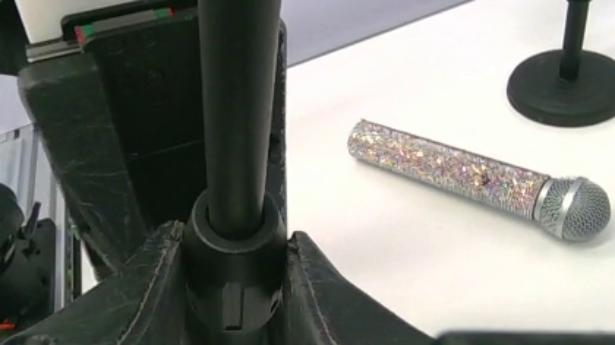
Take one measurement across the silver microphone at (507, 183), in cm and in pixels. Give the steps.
True span ≈ 22.9 cm
Edges: (354, 127), (608, 221)
Span in the image = √((608 - 354)² + (221 - 127)²) = 271 px
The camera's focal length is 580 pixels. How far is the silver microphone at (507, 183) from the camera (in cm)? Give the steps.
Depth = focal length · true span / span in the image = 580 · 22.9 / 271 = 49.0 cm
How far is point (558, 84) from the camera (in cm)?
56.2
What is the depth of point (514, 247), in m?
0.466
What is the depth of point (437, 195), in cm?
52.6
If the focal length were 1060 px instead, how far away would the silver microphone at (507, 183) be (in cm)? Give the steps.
Depth = focal length · true span / span in the image = 1060 · 22.9 / 271 = 89.6 cm
